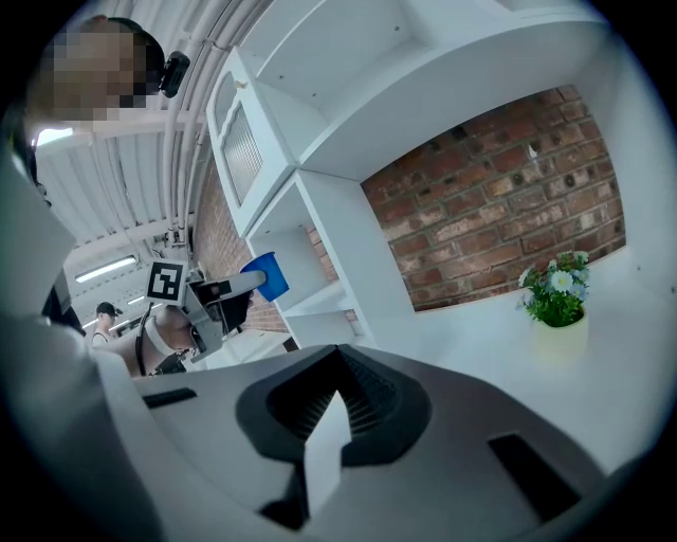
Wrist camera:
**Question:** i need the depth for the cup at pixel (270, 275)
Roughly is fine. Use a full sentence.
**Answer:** The cup at pixel (270, 275) has a depth from the camera of 27 cm.

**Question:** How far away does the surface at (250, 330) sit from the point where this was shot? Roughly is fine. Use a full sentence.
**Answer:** The estimated depth of the surface at (250, 330) from the camera is 164 cm.

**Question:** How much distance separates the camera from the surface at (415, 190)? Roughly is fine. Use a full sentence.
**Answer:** The depth of the surface at (415, 190) is 42 cm.

